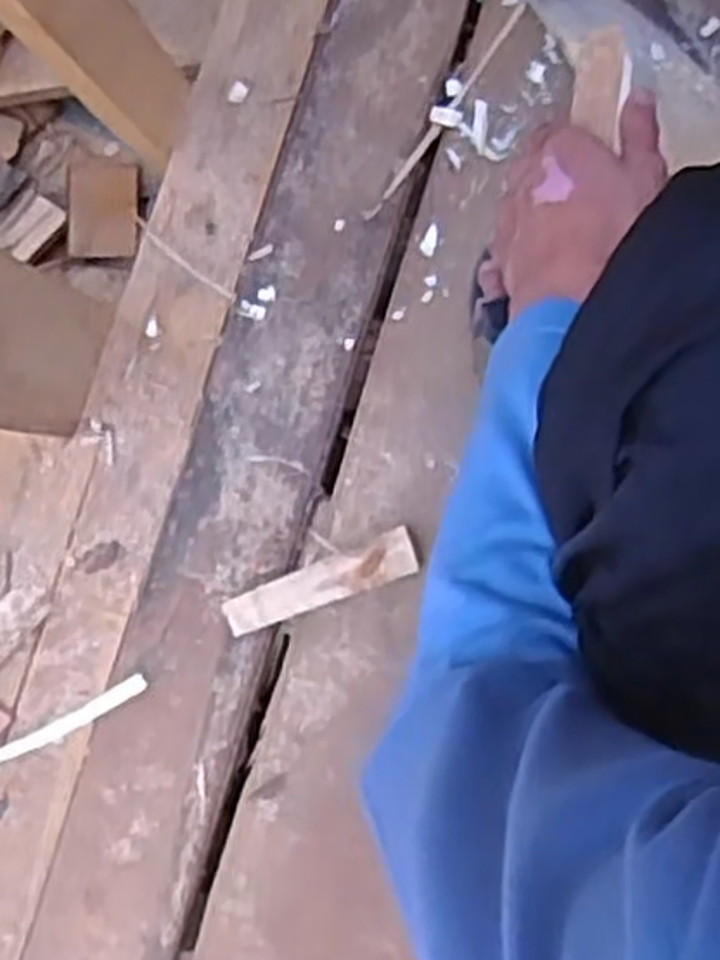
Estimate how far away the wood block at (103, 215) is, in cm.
111.3
